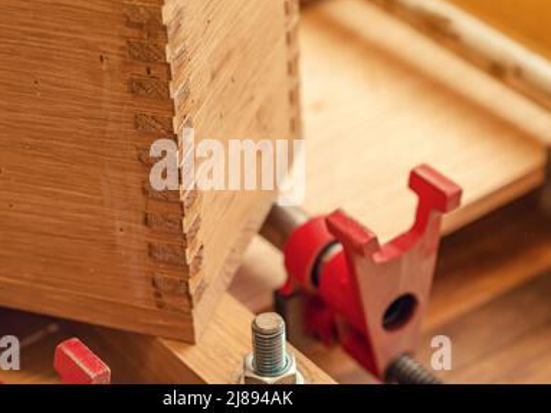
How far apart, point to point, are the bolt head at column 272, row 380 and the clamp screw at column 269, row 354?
Around 1.1 cm.
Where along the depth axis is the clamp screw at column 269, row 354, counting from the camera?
Around 68.6 cm.
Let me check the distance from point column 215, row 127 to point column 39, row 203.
Around 7.0 cm.
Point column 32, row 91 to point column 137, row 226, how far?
Around 6.4 cm.
